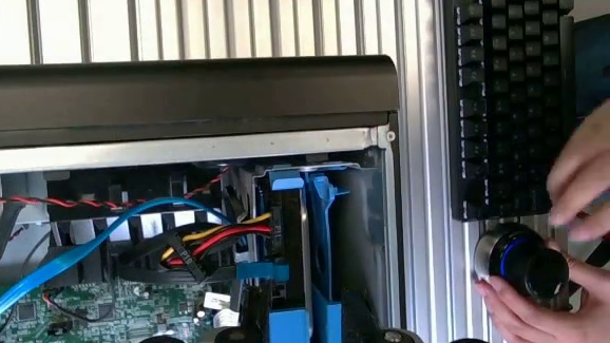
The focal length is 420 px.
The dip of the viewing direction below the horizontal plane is 74°.
